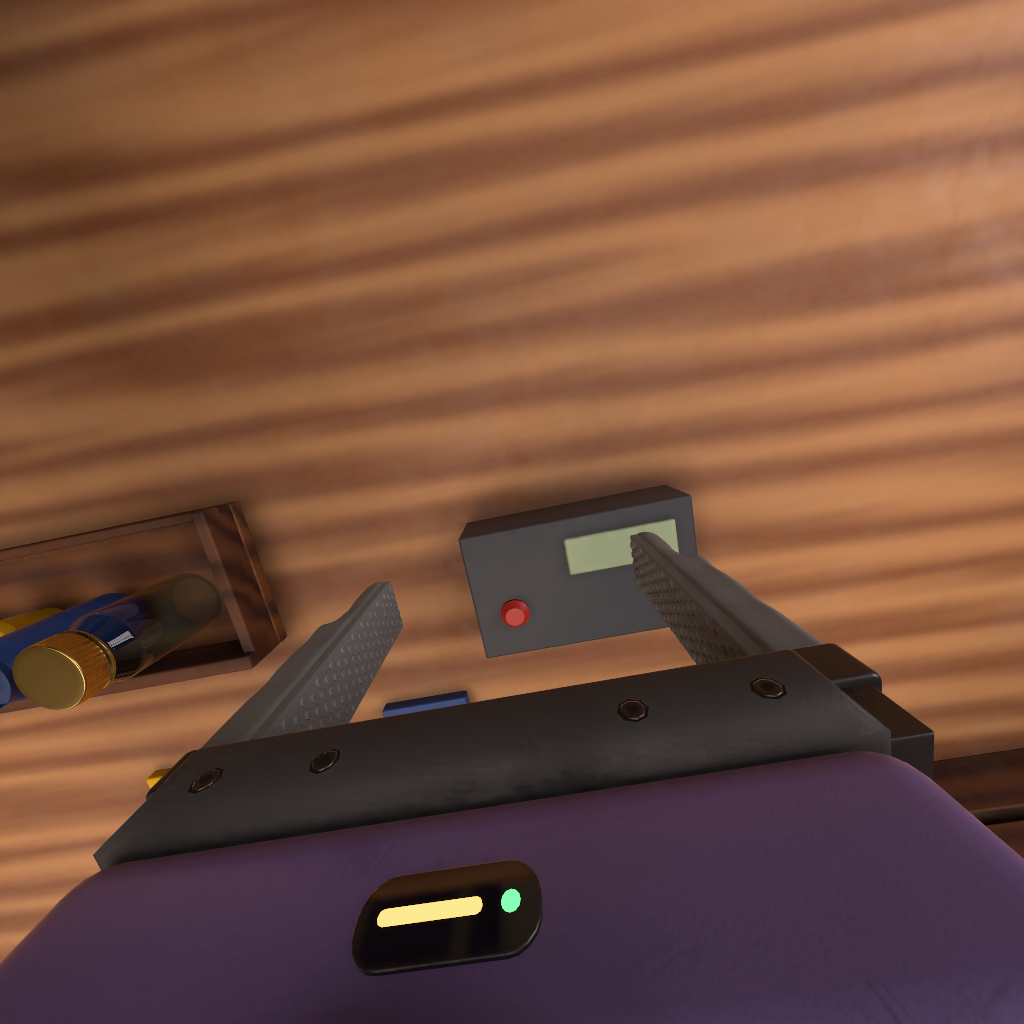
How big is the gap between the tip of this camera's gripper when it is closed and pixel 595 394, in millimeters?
192

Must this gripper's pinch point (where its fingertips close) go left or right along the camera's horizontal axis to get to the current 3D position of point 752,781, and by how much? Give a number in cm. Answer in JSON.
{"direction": "right", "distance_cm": 2.8}

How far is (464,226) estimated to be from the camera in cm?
28.9

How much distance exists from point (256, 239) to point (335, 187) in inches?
2.76

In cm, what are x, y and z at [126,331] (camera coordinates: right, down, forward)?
(-30.0, -14.0, 30.9)

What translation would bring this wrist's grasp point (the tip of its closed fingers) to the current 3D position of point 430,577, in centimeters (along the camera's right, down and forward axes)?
(-7.2, 2.5, 16.6)

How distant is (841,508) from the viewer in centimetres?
33.0

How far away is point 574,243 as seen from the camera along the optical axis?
29.1 centimetres

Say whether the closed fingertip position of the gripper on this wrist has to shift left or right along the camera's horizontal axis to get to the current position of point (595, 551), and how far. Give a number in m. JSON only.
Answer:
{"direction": "right", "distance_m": 0.060}

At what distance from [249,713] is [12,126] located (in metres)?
0.467

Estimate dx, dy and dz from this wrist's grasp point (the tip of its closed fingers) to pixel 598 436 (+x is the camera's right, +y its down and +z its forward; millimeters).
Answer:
(69, -93, 138)

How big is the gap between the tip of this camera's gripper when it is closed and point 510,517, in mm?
142

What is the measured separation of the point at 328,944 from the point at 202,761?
49 mm

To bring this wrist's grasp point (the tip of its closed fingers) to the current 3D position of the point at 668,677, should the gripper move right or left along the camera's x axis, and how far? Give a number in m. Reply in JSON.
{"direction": "right", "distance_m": 0.026}

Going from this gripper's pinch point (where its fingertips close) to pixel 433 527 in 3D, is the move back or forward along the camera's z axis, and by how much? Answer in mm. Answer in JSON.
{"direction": "forward", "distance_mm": 156}

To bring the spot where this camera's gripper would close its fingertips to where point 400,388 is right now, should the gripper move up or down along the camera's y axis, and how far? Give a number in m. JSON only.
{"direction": "up", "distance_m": 0.130}

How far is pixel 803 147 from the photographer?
0.275m

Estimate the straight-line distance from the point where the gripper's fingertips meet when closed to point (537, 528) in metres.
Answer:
0.107

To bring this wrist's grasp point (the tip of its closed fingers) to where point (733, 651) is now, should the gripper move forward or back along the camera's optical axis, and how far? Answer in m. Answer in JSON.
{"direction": "back", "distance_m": 0.090}

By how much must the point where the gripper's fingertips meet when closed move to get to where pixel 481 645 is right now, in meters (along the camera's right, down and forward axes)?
(-0.028, 0.090, 0.180)
